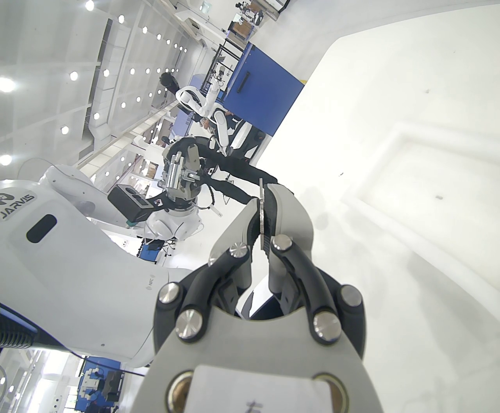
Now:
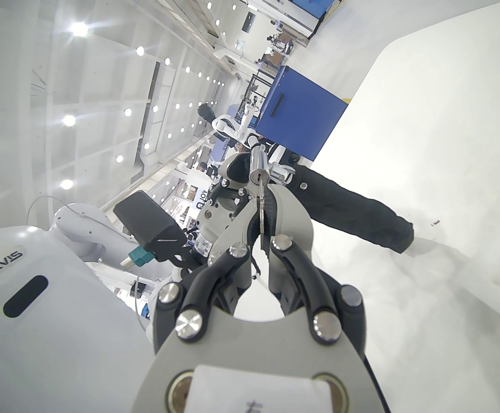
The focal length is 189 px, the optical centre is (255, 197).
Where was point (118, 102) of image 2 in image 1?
[62, 64]
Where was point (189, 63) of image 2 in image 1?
[147, 23]
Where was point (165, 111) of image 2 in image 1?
[118, 76]
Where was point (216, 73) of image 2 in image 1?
[178, 37]
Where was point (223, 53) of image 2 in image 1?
[186, 15]
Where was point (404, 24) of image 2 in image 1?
[361, 13]
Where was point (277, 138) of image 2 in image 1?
[244, 115]
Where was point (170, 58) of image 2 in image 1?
[124, 15]
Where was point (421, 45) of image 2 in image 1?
[357, 45]
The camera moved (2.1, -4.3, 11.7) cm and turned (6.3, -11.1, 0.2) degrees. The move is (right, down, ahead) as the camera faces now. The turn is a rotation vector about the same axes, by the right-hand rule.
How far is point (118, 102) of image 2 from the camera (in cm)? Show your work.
Same point in image 1: (62, 64)
Lens distortion: too large to triangulate
Depth ≈ 365.2 cm
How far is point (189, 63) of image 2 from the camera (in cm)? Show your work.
Same point in image 1: (147, 23)
Lens distortion: too large to triangulate
Depth ≈ 545.0 cm
